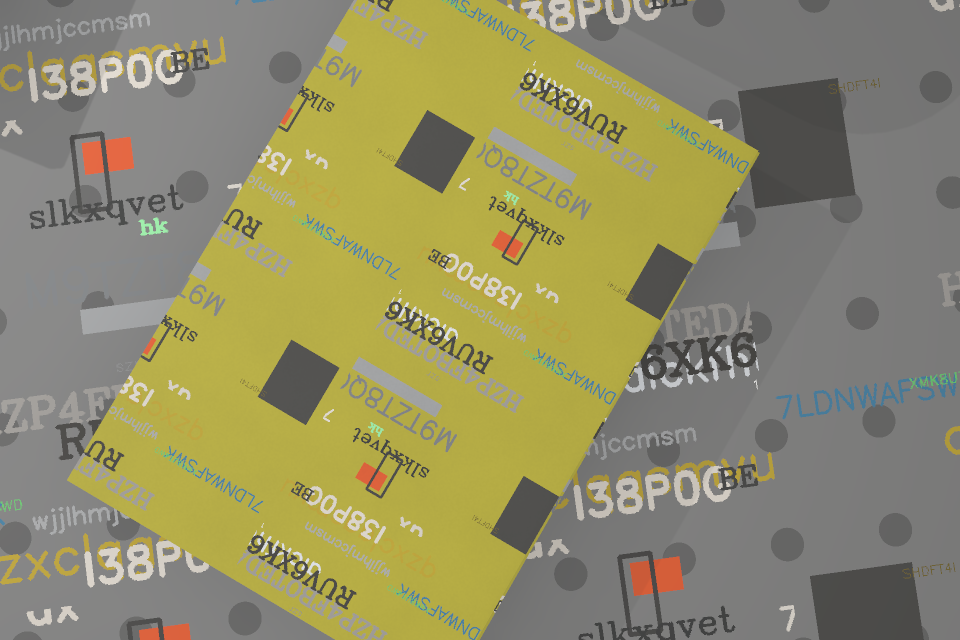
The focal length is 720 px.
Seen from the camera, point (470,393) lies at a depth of 23.2 centimetres.
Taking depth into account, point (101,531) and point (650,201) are 21.8 centimetres apart.
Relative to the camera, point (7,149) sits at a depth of 25.6 centimetres.
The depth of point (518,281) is 23.3 centimetres.
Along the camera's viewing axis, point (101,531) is 25.1 centimetres out.
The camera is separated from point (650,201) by 23.4 centimetres.
